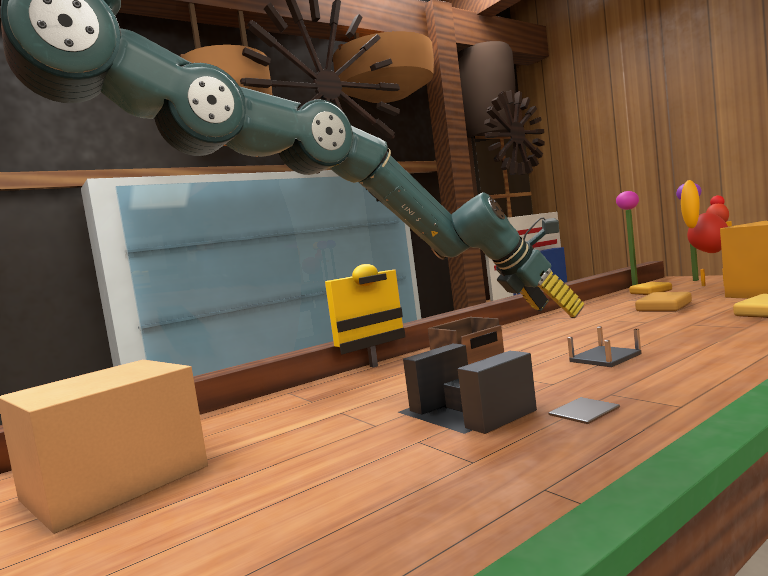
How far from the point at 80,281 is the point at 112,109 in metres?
0.938

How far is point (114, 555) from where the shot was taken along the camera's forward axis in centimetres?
65.9

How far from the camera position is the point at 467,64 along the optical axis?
3913mm

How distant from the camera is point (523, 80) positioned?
4.629m

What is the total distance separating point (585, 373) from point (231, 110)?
913 millimetres

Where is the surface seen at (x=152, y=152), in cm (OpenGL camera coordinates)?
(-129.6, 75.9, -291.2)

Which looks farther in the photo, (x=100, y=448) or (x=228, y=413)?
(x=228, y=413)

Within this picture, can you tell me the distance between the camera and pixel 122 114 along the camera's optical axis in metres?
2.825

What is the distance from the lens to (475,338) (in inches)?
48.29

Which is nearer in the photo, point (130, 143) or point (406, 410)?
point (406, 410)

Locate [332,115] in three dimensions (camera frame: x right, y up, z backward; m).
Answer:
(-0.071, 0.236, -0.712)

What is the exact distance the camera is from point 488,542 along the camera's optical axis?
58.2 cm

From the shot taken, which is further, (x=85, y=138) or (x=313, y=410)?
(x=85, y=138)

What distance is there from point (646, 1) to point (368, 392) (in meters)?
3.862

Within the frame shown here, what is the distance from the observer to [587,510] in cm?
55.6

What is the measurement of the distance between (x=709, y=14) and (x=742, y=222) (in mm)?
1376

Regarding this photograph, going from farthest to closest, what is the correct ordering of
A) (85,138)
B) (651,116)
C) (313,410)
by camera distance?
(651,116) > (85,138) > (313,410)

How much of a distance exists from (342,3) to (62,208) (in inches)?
79.51

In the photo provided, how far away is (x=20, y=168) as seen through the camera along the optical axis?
2.562 meters

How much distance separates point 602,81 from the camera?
4.047m

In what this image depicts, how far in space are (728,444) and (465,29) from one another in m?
3.803

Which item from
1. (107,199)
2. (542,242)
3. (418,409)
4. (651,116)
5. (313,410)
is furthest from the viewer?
(542,242)

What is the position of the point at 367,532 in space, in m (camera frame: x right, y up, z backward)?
(-0.020, -0.298, -0.634)
